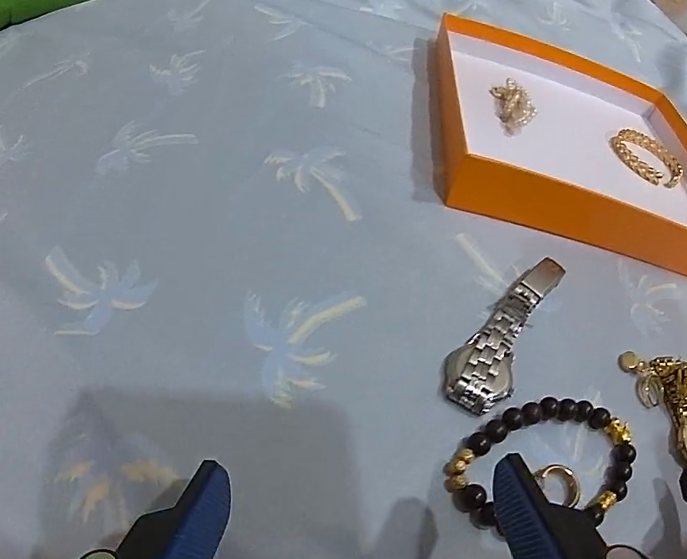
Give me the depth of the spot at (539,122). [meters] 0.304m
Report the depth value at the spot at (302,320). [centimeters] 17.1cm
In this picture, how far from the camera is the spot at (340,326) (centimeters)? 17.2cm
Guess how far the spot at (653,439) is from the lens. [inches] 6.3in
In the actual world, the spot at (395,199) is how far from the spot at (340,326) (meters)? 0.077m
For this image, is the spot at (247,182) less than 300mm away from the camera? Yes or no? yes
